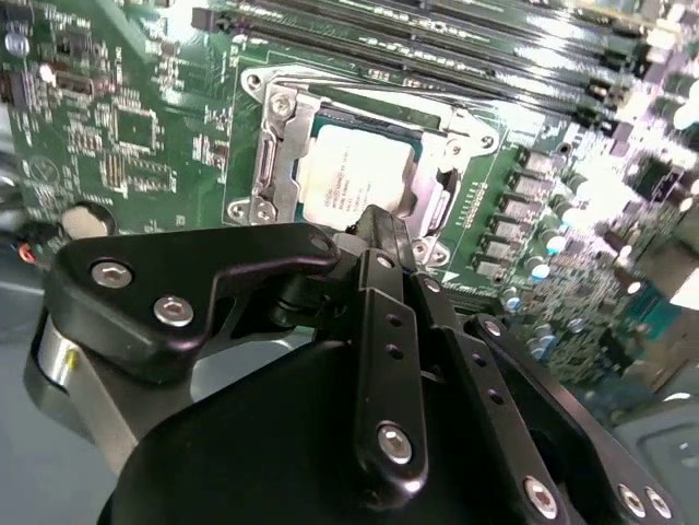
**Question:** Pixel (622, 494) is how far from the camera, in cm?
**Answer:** Approx. 8.1 cm

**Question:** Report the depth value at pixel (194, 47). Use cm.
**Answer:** Approx. 15.9 cm

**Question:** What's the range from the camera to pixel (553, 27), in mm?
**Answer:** Approx. 151 mm

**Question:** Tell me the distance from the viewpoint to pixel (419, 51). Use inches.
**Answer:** Approx. 6.1 in

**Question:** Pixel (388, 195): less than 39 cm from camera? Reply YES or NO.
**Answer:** YES

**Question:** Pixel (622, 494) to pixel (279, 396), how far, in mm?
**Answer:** Approx. 67 mm

